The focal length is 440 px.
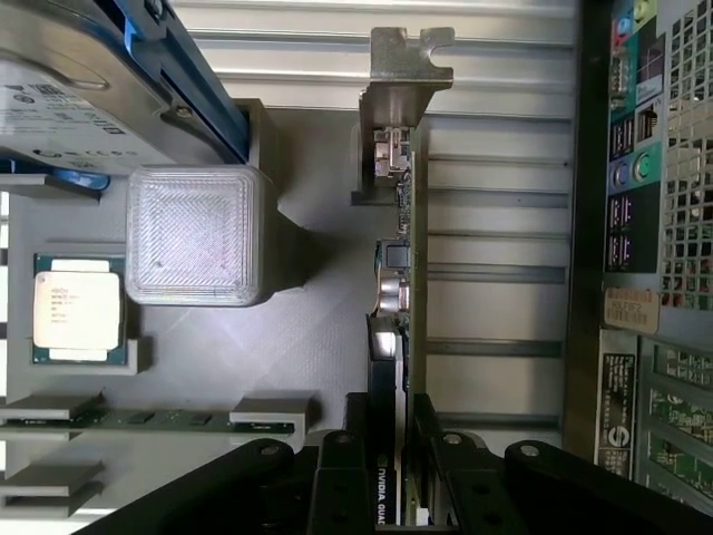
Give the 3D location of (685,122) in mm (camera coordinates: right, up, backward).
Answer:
(121, 55, -160)

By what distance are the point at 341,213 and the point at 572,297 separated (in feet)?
0.393

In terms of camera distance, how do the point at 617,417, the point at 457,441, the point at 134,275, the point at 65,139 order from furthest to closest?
1. the point at 617,417
2. the point at 65,139
3. the point at 457,441
4. the point at 134,275

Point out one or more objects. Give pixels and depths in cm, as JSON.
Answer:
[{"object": "grey tray", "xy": [316, 334], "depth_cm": 22.5}, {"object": "gpu", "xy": [393, 279], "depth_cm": 15.3}]

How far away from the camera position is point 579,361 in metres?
0.211

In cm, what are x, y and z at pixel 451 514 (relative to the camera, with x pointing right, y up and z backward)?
(1.9, -4.8, -8.7)

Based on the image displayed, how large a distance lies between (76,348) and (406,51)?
19.8 cm

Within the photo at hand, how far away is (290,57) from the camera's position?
0.757 feet

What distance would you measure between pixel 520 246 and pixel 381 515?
0.481ft

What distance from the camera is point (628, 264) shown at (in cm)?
19.0

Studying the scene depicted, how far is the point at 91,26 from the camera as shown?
0.092m

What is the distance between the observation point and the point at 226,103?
162 millimetres

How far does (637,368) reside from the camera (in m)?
0.211

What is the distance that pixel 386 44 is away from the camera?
130mm

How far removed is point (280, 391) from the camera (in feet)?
0.739

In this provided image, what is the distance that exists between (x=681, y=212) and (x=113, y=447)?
0.278 meters

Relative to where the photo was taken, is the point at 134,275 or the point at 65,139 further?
the point at 65,139
